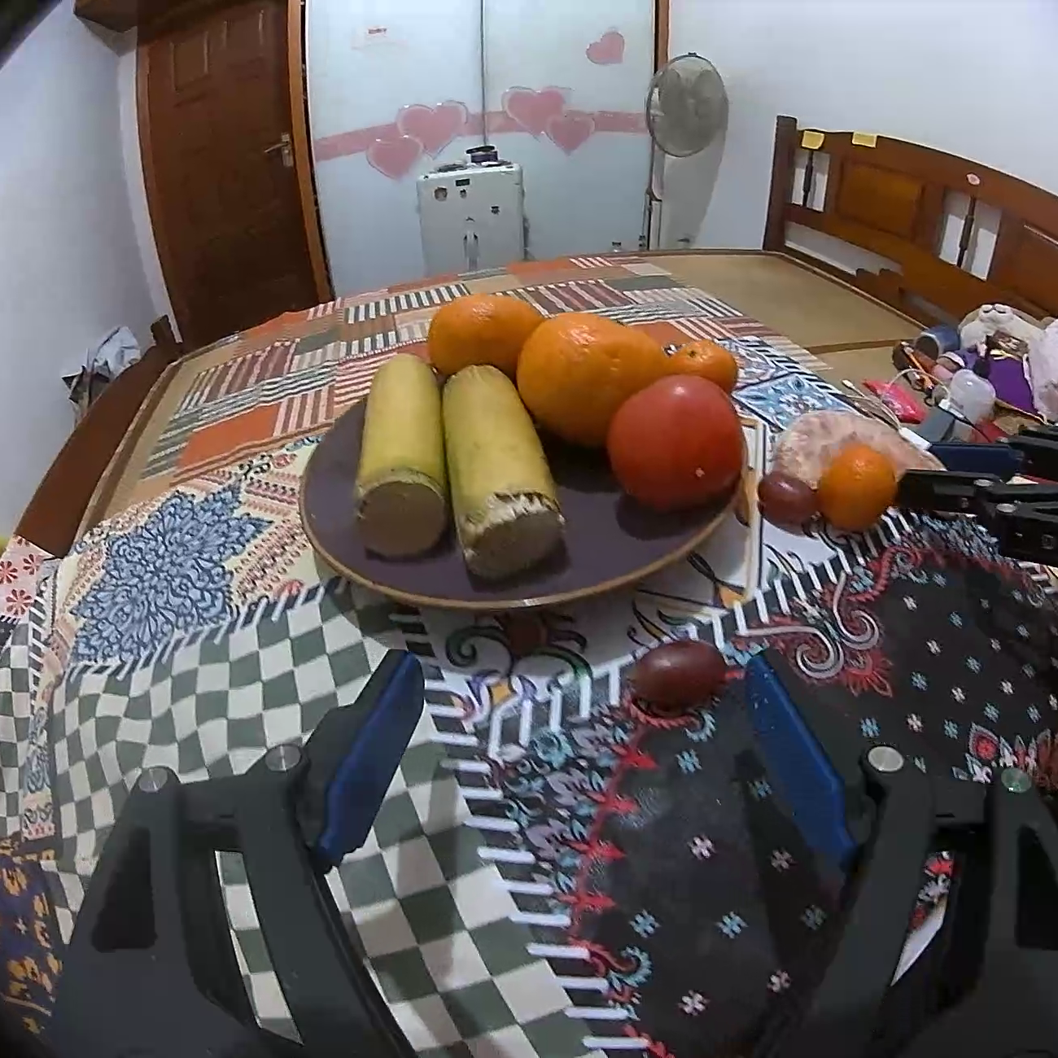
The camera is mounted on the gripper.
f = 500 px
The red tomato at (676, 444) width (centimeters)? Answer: Approx. 4.7 centimeters
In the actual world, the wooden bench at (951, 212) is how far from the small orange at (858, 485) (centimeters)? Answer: Approx. 133.0 centimeters
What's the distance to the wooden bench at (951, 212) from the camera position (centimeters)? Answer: Approx. 84.2 centimeters
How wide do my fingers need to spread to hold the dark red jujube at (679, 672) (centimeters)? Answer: Approx. 2.7 centimeters
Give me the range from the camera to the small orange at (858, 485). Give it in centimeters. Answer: Approx. 18.5 centimeters
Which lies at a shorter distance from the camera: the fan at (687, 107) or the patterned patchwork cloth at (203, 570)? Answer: The patterned patchwork cloth
